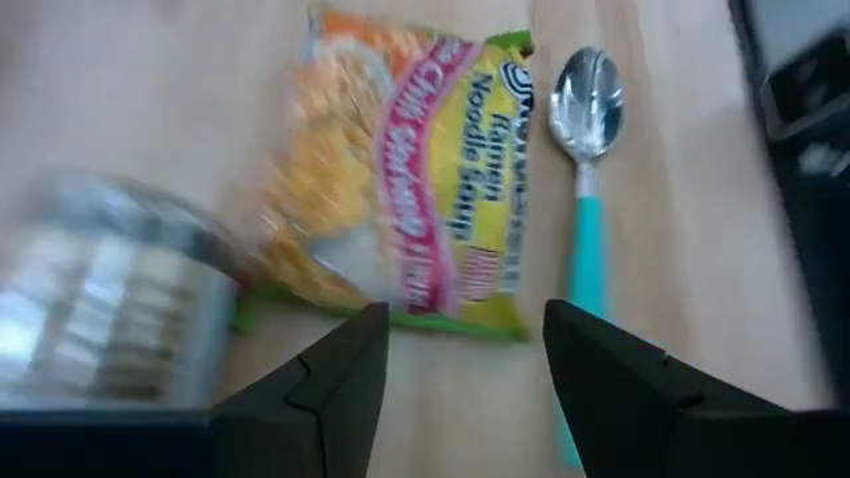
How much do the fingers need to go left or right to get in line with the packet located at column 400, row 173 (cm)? left: 2.1
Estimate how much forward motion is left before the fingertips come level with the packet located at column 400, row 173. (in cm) 5.7
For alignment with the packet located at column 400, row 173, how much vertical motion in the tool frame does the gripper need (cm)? up: 2.6
